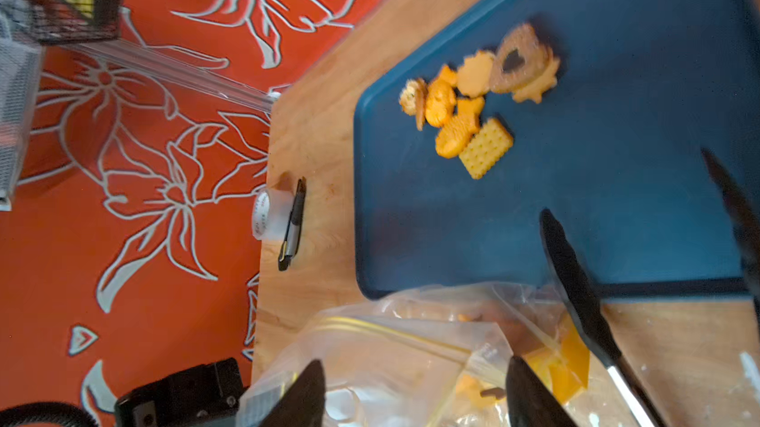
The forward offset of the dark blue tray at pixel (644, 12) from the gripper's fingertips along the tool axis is 18.7 centimetres.
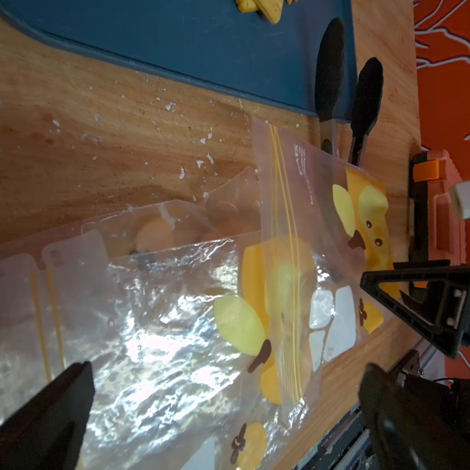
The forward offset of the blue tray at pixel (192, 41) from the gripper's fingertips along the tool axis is 16.3 centimetres.
